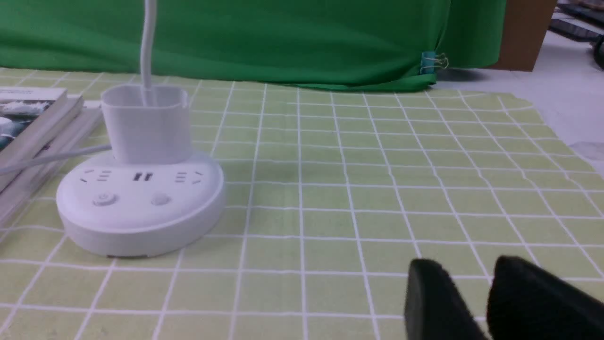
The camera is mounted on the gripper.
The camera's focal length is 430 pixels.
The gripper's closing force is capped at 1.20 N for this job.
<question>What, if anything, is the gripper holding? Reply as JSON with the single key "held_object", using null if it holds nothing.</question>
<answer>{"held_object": null}</answer>
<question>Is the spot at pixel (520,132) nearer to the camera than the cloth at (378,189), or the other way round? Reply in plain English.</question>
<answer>I'd say the cloth at (378,189).</answer>
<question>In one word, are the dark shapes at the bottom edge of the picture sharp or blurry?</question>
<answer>Blurry</answer>
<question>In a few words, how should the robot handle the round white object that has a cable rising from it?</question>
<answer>Gently, without snagging its cable</answer>
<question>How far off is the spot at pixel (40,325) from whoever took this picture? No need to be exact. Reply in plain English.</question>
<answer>Maybe 274 millimeters.</answer>
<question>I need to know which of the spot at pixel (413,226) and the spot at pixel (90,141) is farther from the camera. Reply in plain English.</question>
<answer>The spot at pixel (90,141) is the more distant one.</answer>
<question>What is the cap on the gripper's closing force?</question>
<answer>The closing force is capped at 1.20 N.</answer>
